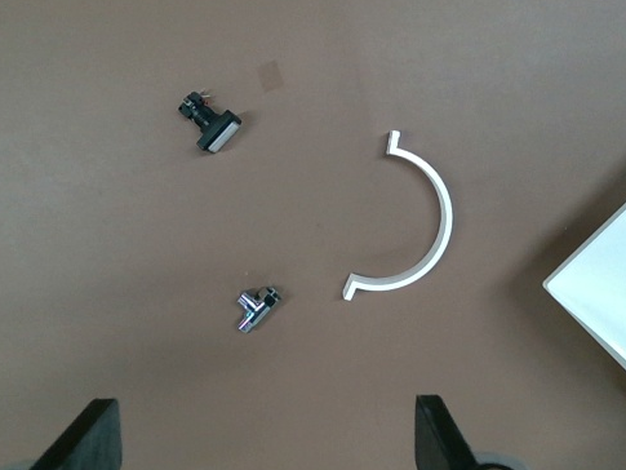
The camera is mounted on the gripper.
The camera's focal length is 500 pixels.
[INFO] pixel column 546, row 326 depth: 23 inches.
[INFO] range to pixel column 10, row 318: 23 inches.
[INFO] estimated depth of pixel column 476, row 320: 23 inches.
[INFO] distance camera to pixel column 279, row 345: 23 inches.
